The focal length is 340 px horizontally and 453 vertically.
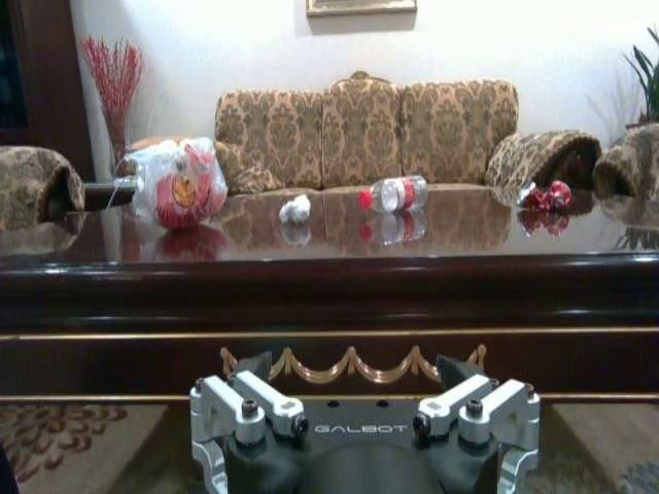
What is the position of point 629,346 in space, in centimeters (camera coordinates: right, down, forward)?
(52.5, 12.5, 58.9)

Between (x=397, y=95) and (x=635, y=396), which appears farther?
(x=397, y=95)

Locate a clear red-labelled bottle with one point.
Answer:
[393, 193]

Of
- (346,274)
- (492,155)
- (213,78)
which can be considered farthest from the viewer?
(213,78)

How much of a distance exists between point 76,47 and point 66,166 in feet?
5.903

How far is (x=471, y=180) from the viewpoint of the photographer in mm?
2246

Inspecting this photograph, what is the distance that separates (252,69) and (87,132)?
144.7cm

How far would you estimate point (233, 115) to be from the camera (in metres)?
2.365

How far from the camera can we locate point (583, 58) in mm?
2467

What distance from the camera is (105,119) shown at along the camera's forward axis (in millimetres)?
2529

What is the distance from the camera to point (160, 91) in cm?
268.1

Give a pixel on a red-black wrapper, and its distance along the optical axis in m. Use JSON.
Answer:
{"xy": [546, 196], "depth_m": 0.829}

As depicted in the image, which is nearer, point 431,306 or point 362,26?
point 431,306

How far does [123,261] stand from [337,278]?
1.240 ft

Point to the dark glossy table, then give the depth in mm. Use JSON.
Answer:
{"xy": [330, 283], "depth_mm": 566}

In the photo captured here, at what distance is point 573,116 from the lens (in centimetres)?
253.2

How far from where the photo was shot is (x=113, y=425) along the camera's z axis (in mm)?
1088

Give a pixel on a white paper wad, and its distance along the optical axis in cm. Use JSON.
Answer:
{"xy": [296, 208], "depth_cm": 77.6}

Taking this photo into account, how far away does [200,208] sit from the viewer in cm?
75.9

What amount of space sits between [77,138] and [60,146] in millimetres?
175

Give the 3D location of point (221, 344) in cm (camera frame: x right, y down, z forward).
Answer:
(-20.6, 12.7, 61.7)
